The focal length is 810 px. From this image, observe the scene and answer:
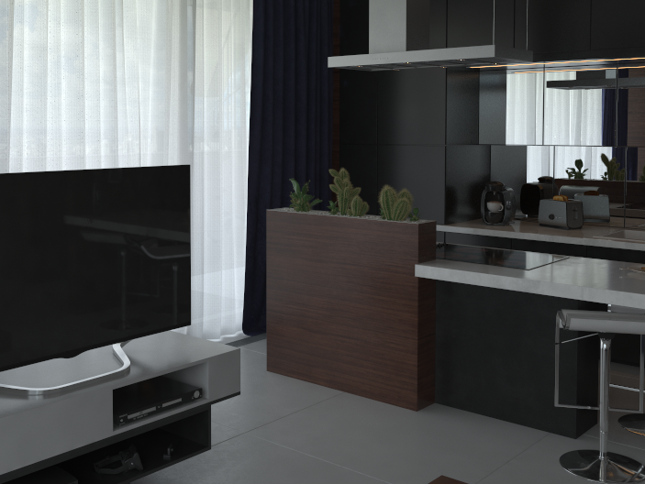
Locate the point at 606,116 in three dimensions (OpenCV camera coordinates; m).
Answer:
(1.89, -0.84, 5.49)

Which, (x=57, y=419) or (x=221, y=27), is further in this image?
(x=221, y=27)

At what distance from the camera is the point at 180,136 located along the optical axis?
204 inches

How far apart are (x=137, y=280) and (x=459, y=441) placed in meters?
1.69

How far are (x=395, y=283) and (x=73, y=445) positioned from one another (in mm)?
1936

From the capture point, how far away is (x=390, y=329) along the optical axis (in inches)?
170

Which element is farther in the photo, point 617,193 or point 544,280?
point 617,193

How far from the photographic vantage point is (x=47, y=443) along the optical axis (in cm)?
279

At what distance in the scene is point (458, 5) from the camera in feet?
18.1

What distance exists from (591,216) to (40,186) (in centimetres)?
414

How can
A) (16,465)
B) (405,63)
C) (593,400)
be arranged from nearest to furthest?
(16,465) → (593,400) → (405,63)

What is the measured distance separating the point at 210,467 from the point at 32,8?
257 centimetres

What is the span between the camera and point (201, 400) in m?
3.38

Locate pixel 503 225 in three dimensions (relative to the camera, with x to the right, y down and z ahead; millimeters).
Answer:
(1258, -119, 5778)

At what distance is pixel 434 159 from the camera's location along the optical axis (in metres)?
5.78

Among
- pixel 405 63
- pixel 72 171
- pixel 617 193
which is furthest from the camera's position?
pixel 617 193

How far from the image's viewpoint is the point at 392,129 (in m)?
5.97

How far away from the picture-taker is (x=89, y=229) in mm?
3081

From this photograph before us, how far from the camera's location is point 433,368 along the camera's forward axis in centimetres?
438

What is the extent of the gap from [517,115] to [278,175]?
1768 millimetres

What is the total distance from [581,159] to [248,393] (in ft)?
9.69

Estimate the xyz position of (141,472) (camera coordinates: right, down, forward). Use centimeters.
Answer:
(-69, 88, 316)

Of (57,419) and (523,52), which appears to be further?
(523,52)
